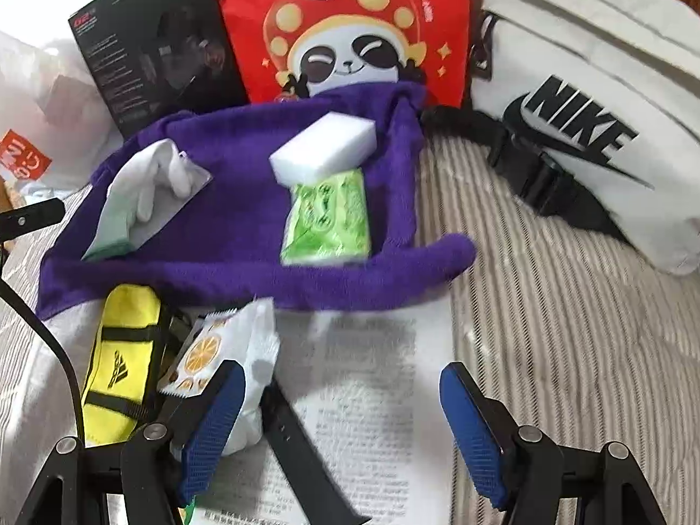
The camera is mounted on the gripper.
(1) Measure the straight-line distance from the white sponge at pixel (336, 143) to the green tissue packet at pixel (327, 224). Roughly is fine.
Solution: 9 centimetres
